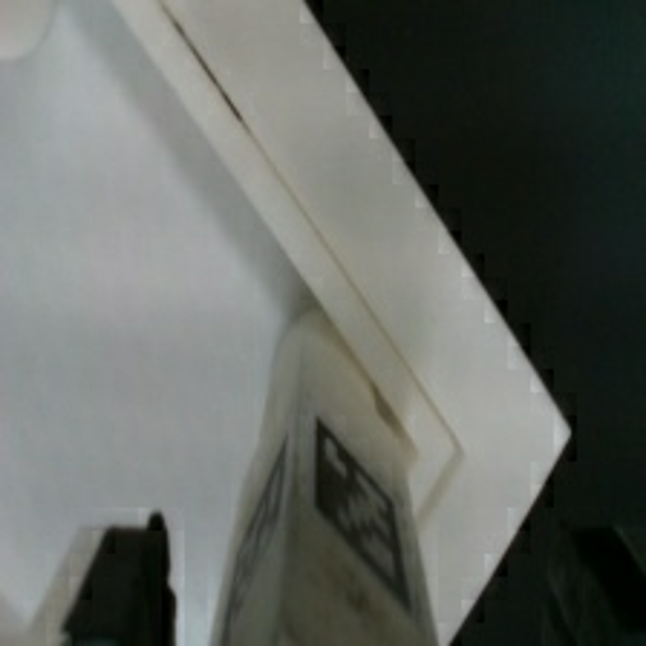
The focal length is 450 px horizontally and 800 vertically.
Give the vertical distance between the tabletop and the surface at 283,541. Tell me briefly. It's 7.5 cm up.
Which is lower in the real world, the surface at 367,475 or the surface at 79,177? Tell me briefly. The surface at 79,177 is lower.
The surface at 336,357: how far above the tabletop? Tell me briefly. It's 2.1 cm up.
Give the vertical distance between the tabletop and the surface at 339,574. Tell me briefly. It's 7.3 cm up.
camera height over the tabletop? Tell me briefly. It's 13.4 cm up.
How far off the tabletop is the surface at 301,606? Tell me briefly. Its height is 8.2 cm.
